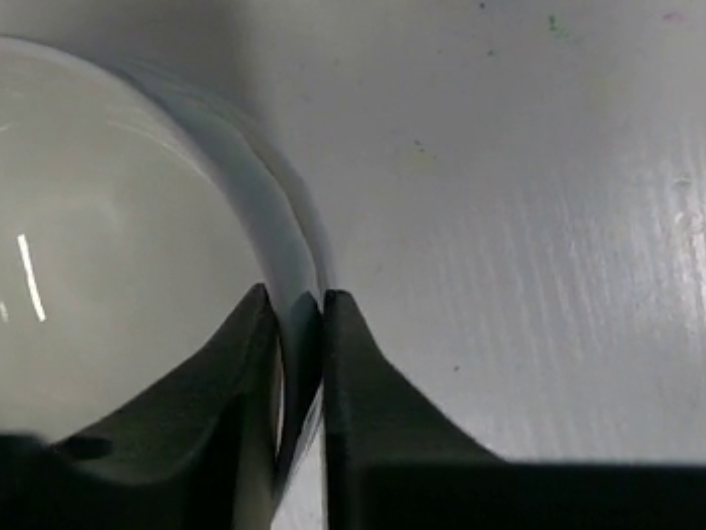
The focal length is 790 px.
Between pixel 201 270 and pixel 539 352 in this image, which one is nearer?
pixel 201 270

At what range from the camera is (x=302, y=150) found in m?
0.219

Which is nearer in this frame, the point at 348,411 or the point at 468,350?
the point at 348,411

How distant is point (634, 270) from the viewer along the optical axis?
214mm

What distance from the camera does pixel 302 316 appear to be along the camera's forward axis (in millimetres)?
143

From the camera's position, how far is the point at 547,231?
215 mm

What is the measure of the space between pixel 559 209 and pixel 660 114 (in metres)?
0.036

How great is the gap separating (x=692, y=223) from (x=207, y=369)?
156mm

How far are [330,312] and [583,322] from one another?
113 millimetres

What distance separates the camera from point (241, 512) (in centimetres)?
8.4

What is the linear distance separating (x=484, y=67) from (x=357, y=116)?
37 millimetres

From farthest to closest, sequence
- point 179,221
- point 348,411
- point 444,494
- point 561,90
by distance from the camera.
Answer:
point 561,90 → point 179,221 → point 348,411 → point 444,494

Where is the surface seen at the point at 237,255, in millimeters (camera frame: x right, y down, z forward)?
(-27, -2, 186)

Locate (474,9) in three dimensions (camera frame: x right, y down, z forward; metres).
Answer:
(0.033, -0.069, 0.209)

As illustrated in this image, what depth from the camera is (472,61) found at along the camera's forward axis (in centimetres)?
21.1

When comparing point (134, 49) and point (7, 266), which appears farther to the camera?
point (134, 49)

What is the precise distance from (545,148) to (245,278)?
0.288 feet

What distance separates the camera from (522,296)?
219 mm

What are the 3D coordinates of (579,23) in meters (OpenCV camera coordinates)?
(0.060, -0.064, 0.206)

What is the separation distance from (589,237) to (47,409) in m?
0.146

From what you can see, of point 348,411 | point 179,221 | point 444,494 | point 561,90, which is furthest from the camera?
point 561,90

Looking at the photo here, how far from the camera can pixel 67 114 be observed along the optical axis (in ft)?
0.565

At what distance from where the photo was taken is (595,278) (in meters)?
0.216
